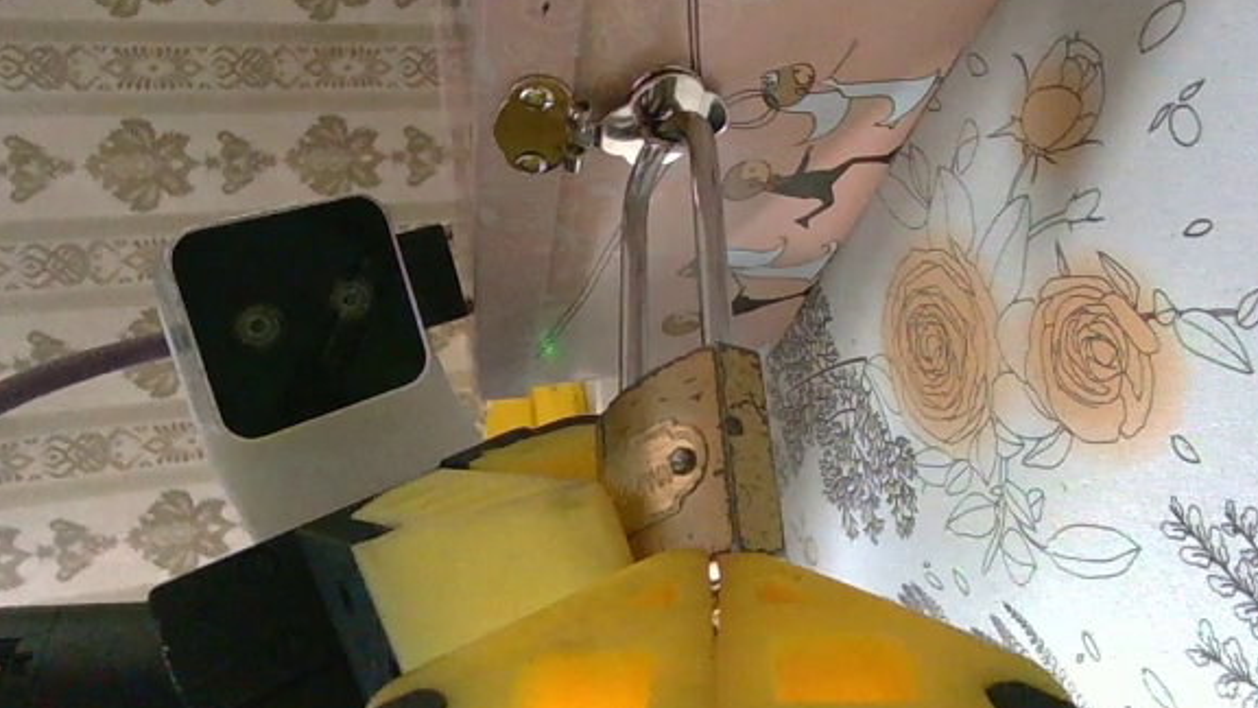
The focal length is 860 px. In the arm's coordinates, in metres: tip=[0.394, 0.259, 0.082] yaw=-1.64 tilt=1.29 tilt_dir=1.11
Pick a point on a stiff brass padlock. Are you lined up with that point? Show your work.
Stiff brass padlock: pixel (684, 433)
Where the gripper would land if it went straight down: (1195, 516)
Error right in the picture ≈ -0.013 m
Error up in the picture ≈ 0.015 m
Picture right, in the arm's axes = (cos(yaw), sin(yaw)) = (cos(-1.64), sin(-1.64)) = (-0.069, -0.998)
Picture up, in the arm's axes = (-sin(yaw), cos(yaw)) = (0.998, -0.069)
Move = error right × picture right + error up × picture up = -0.013 × (-0.069, -0.998) + 0.015 × (0.998, -0.069) = (0.016, 0.012) m
New position = tip + move = (0.394, 0.259) + (0.016, 0.012) = (0.410, 0.271) m
Distance to move = √(0.016² + 0.012²) = 0.02000 m
Lined up (within 0.02 m)? 0.02000 ≥ 0.02, so no
